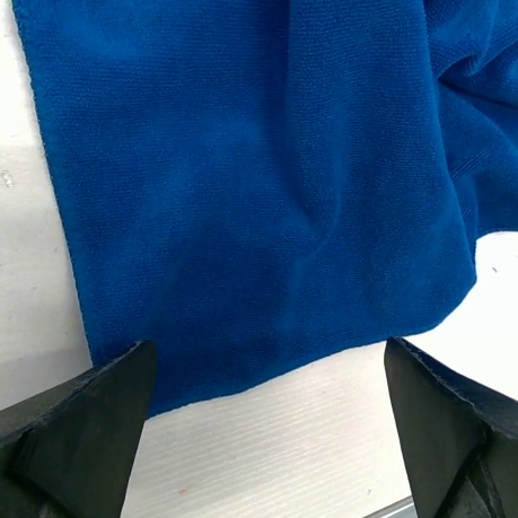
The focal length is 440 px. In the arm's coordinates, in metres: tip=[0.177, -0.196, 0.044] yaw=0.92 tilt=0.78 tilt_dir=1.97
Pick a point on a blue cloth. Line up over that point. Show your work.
Blue cloth: pixel (281, 172)
Spot straight below the gripper: (236, 321)
Offset right in the image ≈ 0.017 m
Offset up in the image ≈ 0.059 m
Image right, in the arm's axes = (cos(yaw), sin(yaw)) = (cos(0.92), sin(0.92)) = (0.606, 0.796)
Image up, in the arm's axes = (-sin(yaw), cos(yaw)) = (-0.796, 0.606)
Move = offset right × image right + offset up × image up = 0.017 × (0.606, 0.796) + 0.059 × (-0.796, 0.606) = (-0.037, 0.049) m
Goal = tip + move = (0.177, -0.196) + (-0.037, 0.049) = (0.140, -0.147) m
Distance to move = √((-0.037)² + 0.049²) = 0.061 m
Lined up before moving (within 0.02 m)? 0.061 ≥ 0.02, so no
